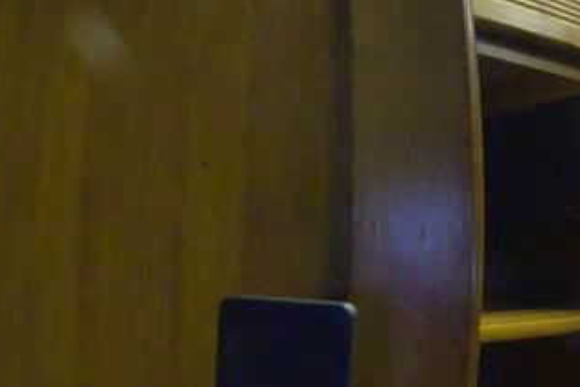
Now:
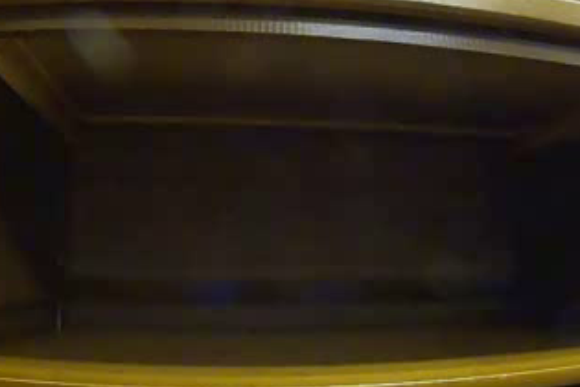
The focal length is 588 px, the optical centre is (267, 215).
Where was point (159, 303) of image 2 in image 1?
hidden
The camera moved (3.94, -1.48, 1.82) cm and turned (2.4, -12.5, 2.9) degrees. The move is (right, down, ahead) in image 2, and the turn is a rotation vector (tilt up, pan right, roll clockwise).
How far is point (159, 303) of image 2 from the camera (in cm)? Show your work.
In image 1: hidden, so can't triangulate
Depth by eye ≈ 64.3 cm
